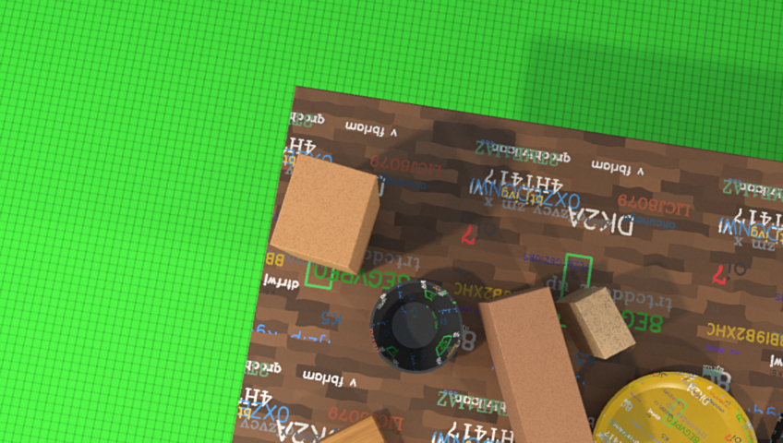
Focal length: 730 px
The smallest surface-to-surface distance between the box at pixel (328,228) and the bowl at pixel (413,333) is 0.034 m.
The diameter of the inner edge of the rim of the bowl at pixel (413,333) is 0.090 m.
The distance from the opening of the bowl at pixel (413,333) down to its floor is 0.048 m.
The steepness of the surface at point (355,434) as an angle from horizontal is 0 deg.
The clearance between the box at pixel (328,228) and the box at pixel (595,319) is 0.215 m.
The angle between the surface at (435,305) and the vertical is 30 deg.
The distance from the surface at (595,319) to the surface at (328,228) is 0.281 m.
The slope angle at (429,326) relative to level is 0 deg.
